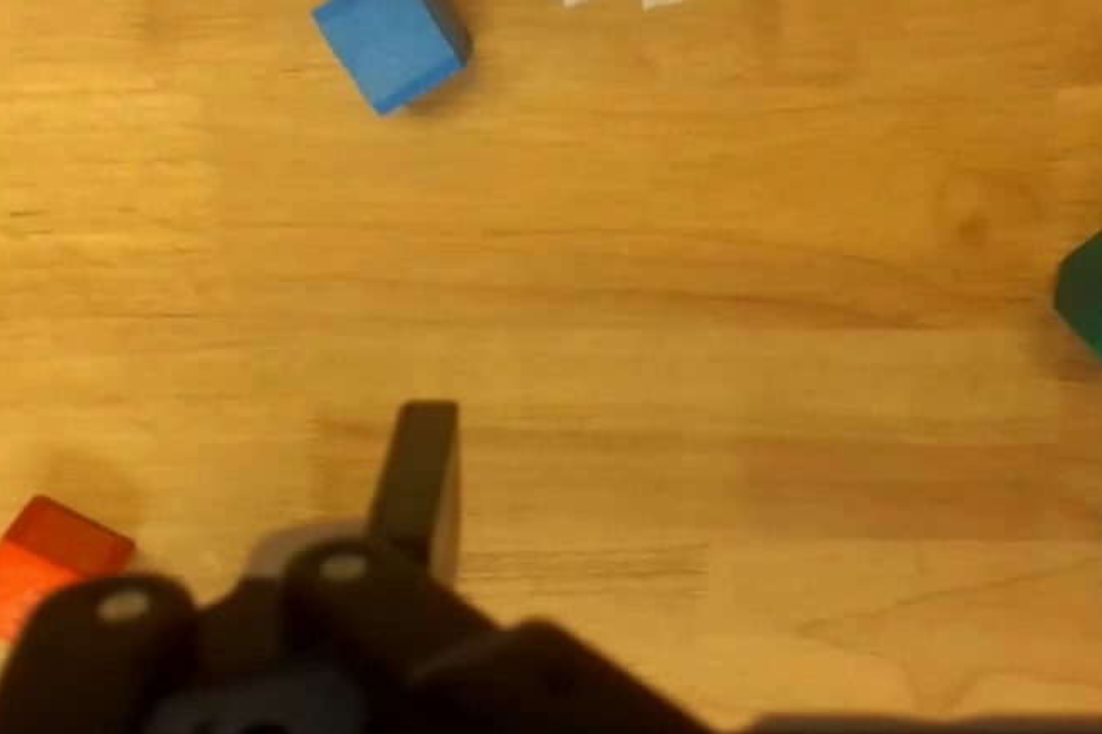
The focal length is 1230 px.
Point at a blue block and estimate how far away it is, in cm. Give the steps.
Position in the image: (393, 32)
Edge pixels: (346, 68), (448, 0)
Span in pixels = sqrt((448 - 346)^2 + (68 - 0)^2) = 123 px
True span ≈ 3.4 cm
Distance from the camera = focal length * true span / span in pixels = 1230 * 3.4 / 123 = 34.0 cm
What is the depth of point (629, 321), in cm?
39.1
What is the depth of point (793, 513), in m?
0.414
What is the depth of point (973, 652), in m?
0.431
